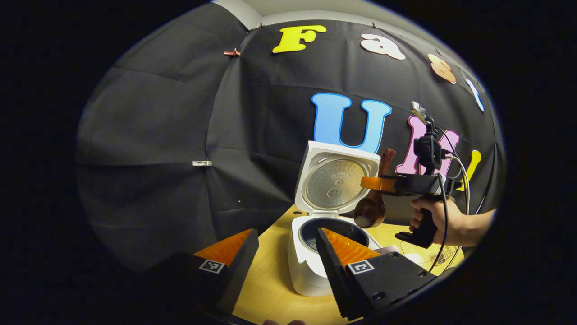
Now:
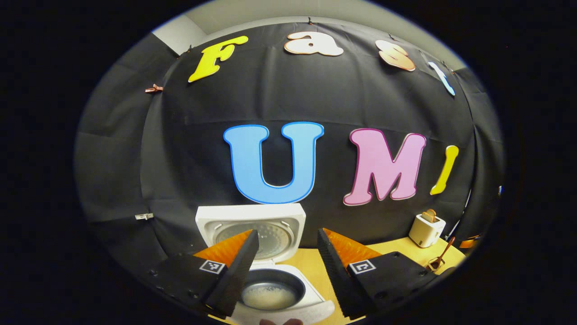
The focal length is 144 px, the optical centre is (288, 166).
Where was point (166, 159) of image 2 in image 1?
[240, 113]
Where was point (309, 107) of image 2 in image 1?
[383, 92]
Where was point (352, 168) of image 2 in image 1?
[406, 144]
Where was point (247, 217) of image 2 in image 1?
[352, 153]
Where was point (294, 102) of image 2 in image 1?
[372, 85]
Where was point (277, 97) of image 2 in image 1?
[359, 79]
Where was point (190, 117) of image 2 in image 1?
[276, 79]
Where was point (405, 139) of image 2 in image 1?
[444, 132]
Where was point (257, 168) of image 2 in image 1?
[336, 128]
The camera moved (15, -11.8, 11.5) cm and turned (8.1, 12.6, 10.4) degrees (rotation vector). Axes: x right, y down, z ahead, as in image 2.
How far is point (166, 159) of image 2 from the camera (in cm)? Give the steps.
In image 1: (240, 113)
Lens distortion: too large to triangulate
Depth by eye ~ 50.0 cm
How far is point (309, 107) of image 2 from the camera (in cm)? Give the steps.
In image 1: (383, 92)
Lens distortion: too large to triangulate
Depth by eye ~ 41.7 cm
